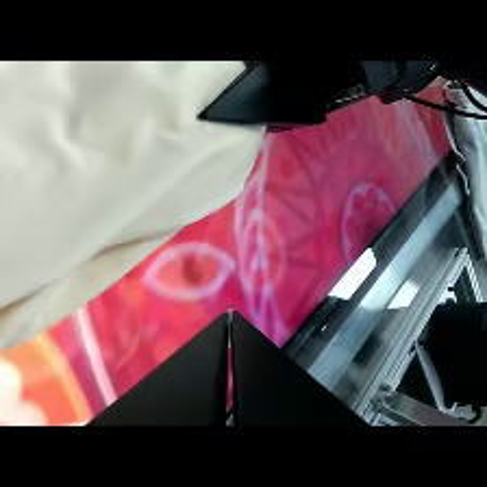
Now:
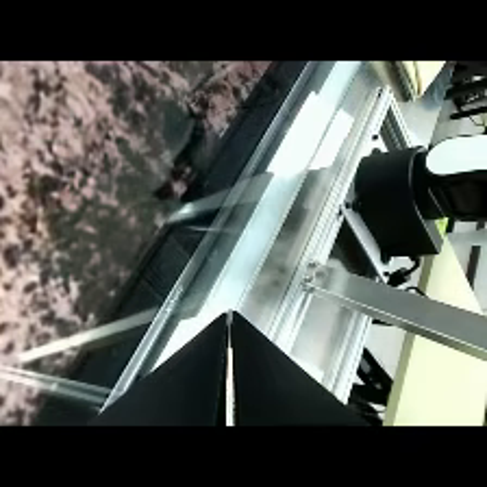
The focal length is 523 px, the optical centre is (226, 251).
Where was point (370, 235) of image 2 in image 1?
[437, 377]
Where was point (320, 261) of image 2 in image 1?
[391, 386]
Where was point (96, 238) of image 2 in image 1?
hidden
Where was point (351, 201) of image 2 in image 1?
[424, 339]
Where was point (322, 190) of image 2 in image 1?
[399, 324]
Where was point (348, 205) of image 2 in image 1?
[421, 342]
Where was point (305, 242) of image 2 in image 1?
[378, 368]
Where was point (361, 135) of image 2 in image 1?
[438, 286]
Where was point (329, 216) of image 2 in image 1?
[402, 349]
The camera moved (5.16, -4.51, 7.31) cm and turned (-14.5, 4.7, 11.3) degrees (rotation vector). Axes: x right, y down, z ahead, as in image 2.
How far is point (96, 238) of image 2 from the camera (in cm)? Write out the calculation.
Match in image 1: hidden, so can't triangulate
Estimated depth ≈ 39.6 cm
